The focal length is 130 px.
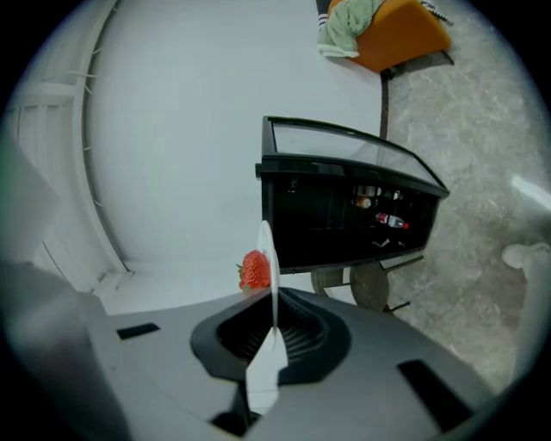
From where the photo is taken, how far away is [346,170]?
31.2cm

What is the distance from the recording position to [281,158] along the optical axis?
28.5cm

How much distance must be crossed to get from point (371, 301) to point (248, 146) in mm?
1272

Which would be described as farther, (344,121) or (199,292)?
(199,292)

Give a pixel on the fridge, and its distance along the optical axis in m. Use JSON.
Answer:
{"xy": [337, 225], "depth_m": 0.758}

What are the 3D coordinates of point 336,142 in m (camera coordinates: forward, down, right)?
(0.447, -0.310, 0.239)

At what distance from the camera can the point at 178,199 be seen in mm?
815

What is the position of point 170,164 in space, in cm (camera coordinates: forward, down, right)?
(70.5, -38.5, -72.6)

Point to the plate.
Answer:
(269,257)

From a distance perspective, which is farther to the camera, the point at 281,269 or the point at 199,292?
the point at 199,292

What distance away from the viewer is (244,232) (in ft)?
3.240

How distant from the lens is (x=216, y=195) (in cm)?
84.5

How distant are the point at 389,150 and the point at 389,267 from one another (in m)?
0.666

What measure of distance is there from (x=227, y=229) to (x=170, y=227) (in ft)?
1.643

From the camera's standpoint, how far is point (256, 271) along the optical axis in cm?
12.1

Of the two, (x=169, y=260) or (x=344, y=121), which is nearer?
(x=344, y=121)

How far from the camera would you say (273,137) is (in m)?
0.369

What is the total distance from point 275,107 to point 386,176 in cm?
74.3

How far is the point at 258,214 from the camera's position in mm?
944
